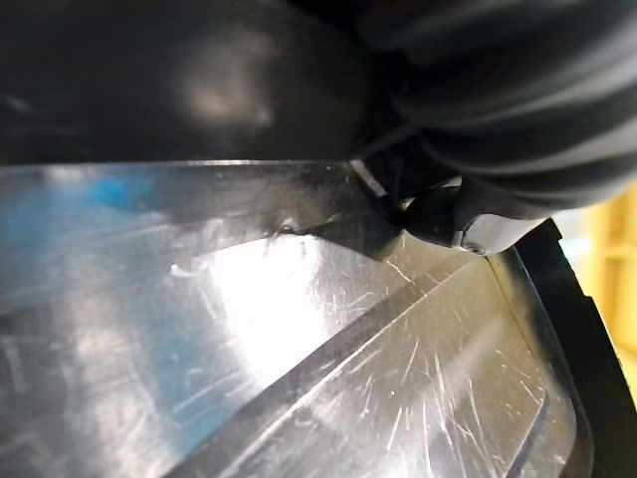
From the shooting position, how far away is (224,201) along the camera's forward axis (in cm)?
8.4

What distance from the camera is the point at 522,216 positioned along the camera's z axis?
0.284ft

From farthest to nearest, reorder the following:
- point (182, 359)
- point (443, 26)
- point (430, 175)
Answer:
1. point (430, 175)
2. point (182, 359)
3. point (443, 26)

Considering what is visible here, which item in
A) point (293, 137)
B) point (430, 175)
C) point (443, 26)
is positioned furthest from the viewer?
point (430, 175)

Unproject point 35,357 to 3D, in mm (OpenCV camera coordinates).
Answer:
(-52, 19, 53)

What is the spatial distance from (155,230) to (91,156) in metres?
0.02

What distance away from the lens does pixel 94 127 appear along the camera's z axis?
6.4 cm

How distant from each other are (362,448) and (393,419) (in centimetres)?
1.4

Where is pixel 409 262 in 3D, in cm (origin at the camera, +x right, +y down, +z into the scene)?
(3.5, 0.6, 12.8)

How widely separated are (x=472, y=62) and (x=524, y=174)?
27mm

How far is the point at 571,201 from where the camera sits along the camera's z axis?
6.5 cm

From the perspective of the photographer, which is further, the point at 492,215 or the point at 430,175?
the point at 430,175

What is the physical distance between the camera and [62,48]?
5.0cm

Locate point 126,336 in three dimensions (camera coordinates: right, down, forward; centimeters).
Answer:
(-4.1, 1.8, 6.2)

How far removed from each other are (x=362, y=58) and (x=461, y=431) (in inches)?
5.00

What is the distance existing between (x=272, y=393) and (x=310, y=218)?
0.177 feet

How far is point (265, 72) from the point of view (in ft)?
0.22

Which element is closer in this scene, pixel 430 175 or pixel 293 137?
pixel 293 137

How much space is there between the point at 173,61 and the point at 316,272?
0.207 ft

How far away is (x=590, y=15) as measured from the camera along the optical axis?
3.8 centimetres

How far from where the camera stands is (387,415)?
94mm

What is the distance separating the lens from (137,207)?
0.07 metres

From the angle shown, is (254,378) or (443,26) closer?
(443,26)
